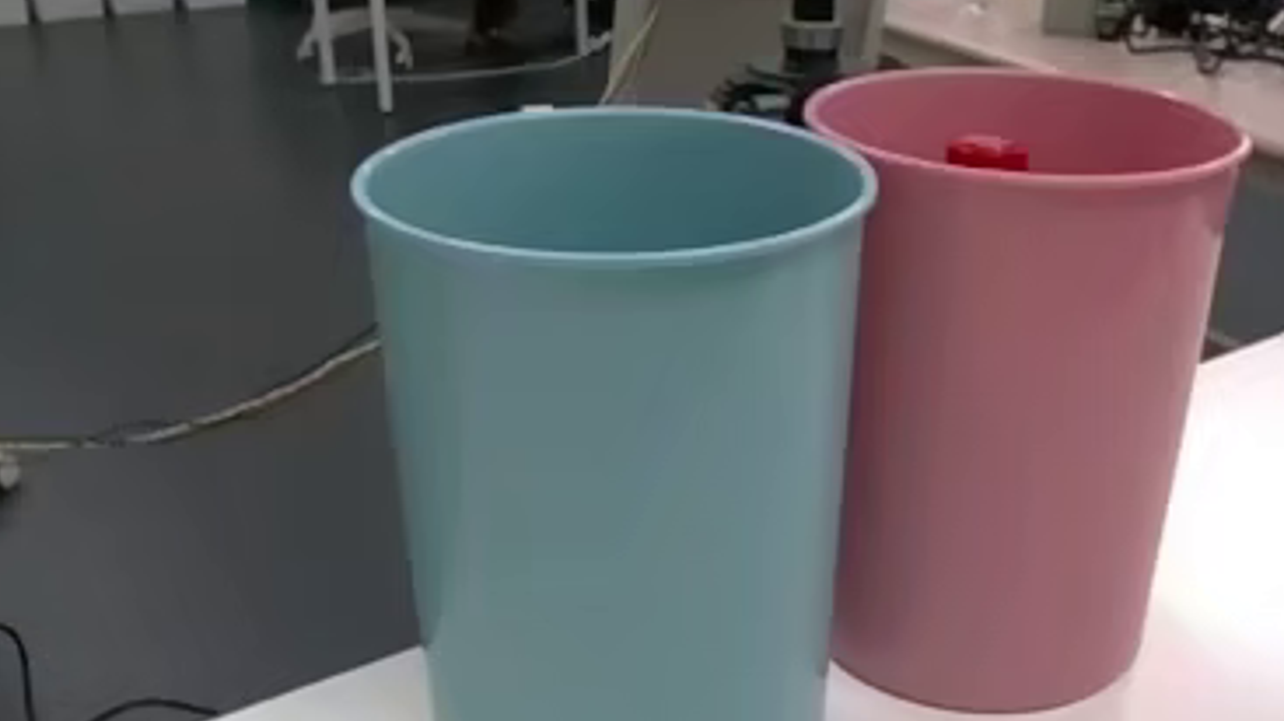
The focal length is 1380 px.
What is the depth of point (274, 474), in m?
2.585
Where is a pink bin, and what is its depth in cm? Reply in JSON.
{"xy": [1009, 376], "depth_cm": 47.8}
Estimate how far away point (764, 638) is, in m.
0.455
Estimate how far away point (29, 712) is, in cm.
195.2
